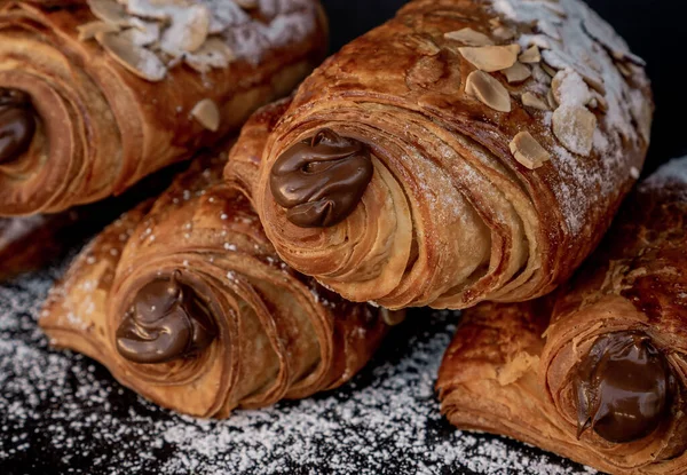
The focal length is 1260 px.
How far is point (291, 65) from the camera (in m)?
0.369
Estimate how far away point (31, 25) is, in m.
0.328
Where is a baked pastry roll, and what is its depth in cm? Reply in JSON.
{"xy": [205, 306], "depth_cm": 31.2}
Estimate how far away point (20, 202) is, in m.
0.331
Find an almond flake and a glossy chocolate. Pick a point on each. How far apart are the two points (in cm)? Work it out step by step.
Almond flake: pixel (133, 56), depth ≈ 32.8 cm
Glossy chocolate: pixel (623, 387), depth ≈ 26.9 cm
Difference in the image plane ≈ 14.0 cm
Depth difference = 32.8 − 26.9 = 5.9 cm
Straight-line distance = √(difference in the image plane² + depth difference²) = √(14.0² + 5.9²) = 15.2 cm
